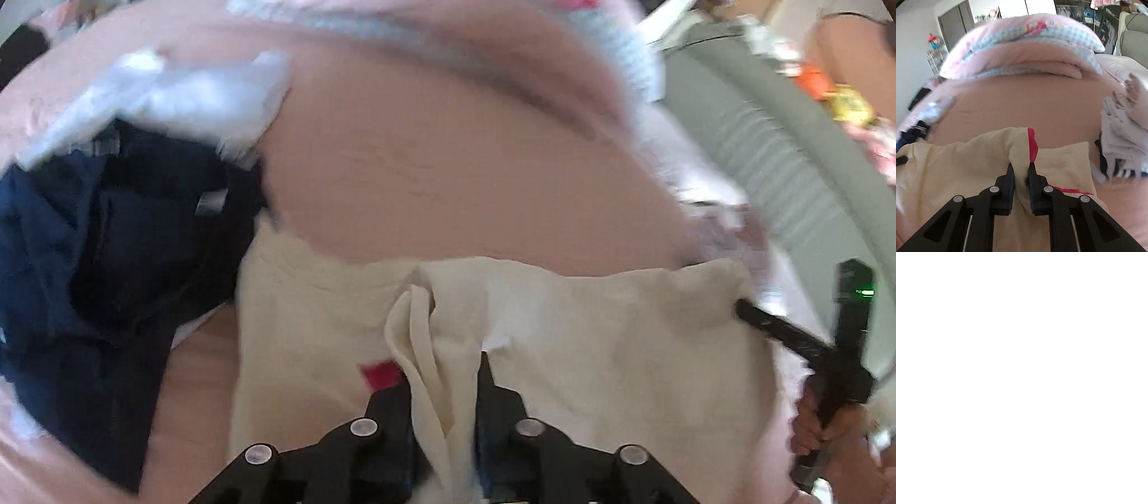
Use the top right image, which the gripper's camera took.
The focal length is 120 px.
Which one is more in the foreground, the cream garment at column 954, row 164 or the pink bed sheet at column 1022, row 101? The cream garment, I think.
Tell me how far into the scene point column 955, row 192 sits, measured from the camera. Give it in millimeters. 158 mm or so.
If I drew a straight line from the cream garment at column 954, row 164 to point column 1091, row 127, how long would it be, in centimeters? Roughly 30.4 cm.
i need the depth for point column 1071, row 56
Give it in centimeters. About 41.3 cm.
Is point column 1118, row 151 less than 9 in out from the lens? Yes
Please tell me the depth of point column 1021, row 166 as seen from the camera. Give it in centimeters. Looks like 10.5 cm.
